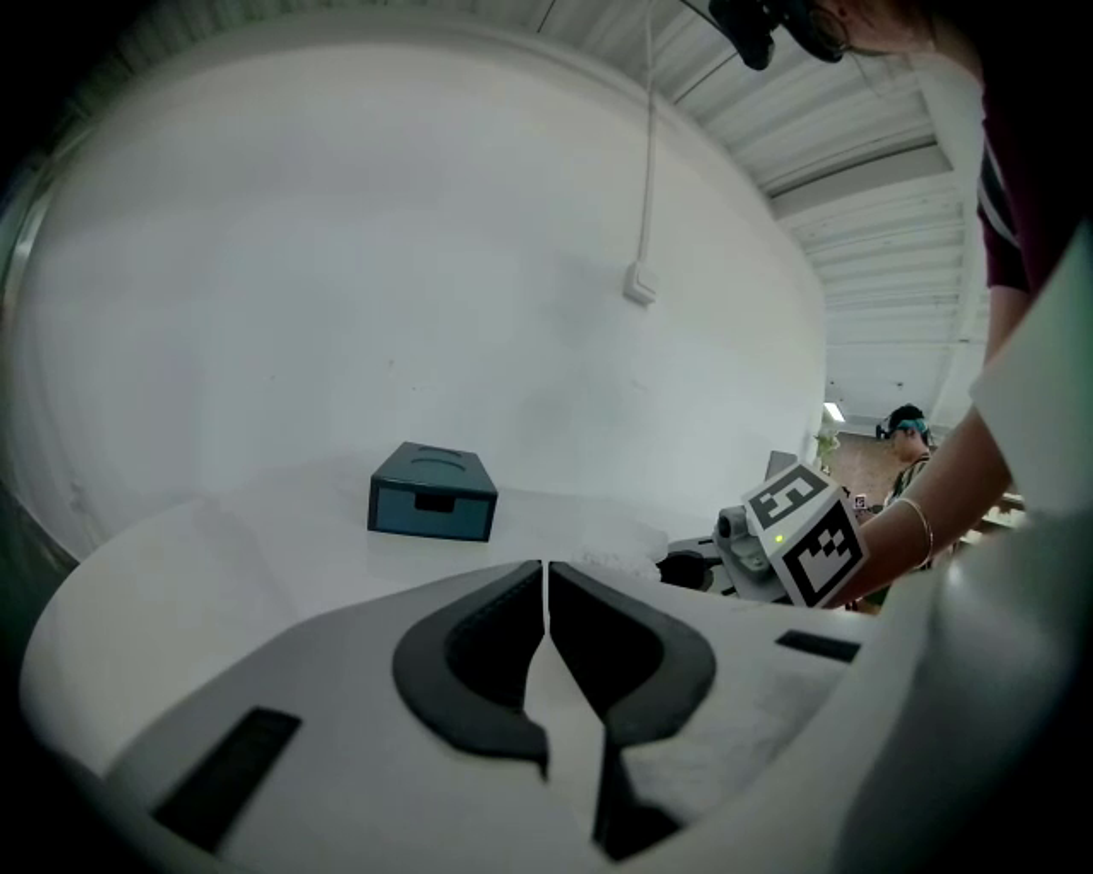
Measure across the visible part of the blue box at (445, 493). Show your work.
Physical size ≈ 14.9 cm
Edges: (370, 484), (496, 499)
Size in pixels = √((496 - 370)² + (499 - 484)²) = 127 px
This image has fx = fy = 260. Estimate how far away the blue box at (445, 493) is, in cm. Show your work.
Distance = focal length · physical size / size in pixels = 260 · 14.9 / 127 = 30.5 cm
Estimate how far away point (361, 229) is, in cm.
37.6
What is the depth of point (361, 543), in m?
0.236
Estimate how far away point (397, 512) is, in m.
0.272
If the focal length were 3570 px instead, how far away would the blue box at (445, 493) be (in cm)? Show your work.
Distance = focal length · physical size / size in pixels = 3570 · 14.9 / 127 = 418.8 cm
